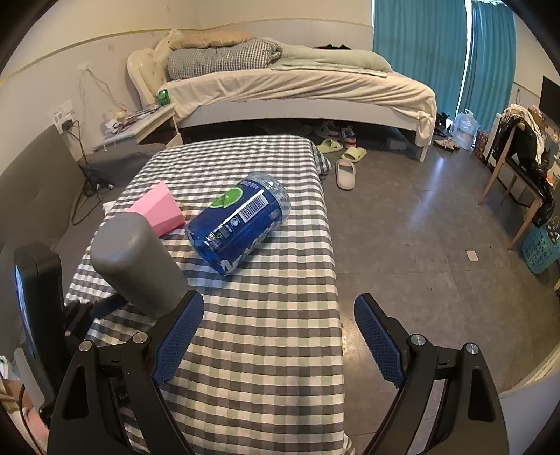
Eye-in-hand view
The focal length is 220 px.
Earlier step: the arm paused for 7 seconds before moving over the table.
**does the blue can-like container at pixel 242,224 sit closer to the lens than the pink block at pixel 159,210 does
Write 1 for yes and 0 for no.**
1

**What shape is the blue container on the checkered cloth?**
It is shaped like a cylinder.

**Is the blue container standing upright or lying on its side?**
Lying on its side

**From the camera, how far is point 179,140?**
126.9 cm

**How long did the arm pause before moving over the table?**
The arm paused for 7 seconds.

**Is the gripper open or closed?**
The gripper is open, with its jaws spread apart.

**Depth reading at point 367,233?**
93.6 cm

